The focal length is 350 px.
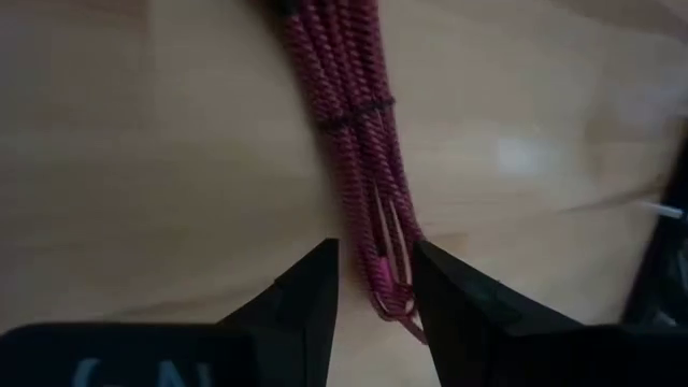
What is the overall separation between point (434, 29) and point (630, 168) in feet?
0.906

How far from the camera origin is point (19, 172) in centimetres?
7.2

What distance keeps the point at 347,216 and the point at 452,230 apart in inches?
2.66

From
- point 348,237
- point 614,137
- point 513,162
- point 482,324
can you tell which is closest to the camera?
point 482,324

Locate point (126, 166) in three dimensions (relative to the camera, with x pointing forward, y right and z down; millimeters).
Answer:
(83, -53, -7)

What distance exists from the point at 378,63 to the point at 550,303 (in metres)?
0.267

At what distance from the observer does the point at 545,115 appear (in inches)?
7.42

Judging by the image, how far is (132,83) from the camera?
0.079 meters

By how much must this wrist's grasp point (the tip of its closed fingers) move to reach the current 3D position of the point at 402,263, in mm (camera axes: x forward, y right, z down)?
(23, 11, 7)

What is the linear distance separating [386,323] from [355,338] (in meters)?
0.018

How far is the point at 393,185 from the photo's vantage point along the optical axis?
0.393 ft

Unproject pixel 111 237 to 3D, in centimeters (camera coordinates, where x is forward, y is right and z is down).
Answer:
(8.5, -5.8, 1.0)

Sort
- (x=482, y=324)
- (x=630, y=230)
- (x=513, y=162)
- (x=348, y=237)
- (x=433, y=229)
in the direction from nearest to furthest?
1. (x=482, y=324)
2. (x=348, y=237)
3. (x=433, y=229)
4. (x=513, y=162)
5. (x=630, y=230)

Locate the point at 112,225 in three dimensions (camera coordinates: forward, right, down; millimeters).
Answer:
(85, -58, 7)

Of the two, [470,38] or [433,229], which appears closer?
[470,38]

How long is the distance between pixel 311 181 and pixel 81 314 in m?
0.071

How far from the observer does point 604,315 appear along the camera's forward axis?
399 millimetres

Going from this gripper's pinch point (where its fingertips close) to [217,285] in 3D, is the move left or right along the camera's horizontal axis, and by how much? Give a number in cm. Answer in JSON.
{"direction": "left", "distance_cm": 4.9}

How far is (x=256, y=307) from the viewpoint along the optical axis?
0.063m

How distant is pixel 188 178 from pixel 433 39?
0.097 m

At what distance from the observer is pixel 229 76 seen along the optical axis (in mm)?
90

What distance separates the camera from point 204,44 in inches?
3.35

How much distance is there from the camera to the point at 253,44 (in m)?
0.092

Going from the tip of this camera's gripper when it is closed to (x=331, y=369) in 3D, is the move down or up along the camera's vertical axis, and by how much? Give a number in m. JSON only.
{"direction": "down", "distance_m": 0.055}

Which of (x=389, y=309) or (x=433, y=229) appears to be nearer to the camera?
(x=389, y=309)

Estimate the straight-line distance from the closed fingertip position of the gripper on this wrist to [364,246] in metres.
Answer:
0.018

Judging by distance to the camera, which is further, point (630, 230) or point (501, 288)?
point (630, 230)
